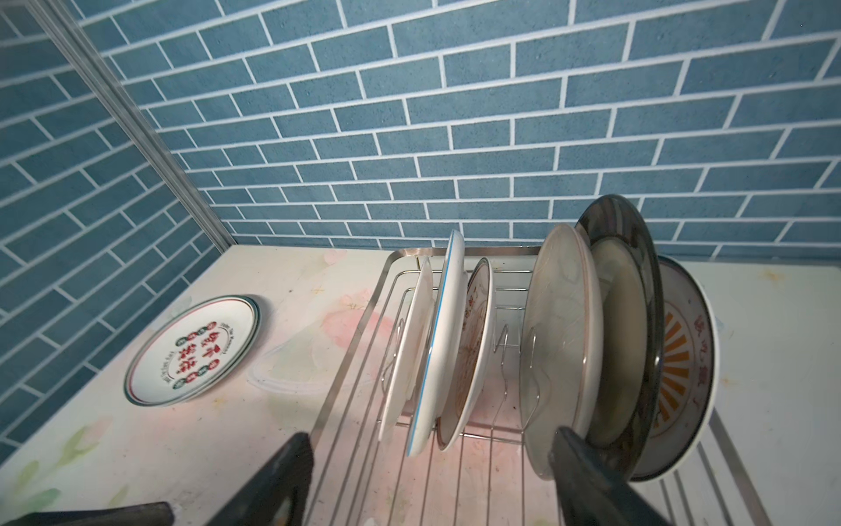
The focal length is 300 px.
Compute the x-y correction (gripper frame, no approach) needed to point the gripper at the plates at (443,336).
1.4 cm to the right; 4.1 cm down
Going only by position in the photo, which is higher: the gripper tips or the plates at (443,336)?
the plates at (443,336)
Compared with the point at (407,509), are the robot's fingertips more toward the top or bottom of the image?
top
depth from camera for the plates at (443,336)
20.7 cm
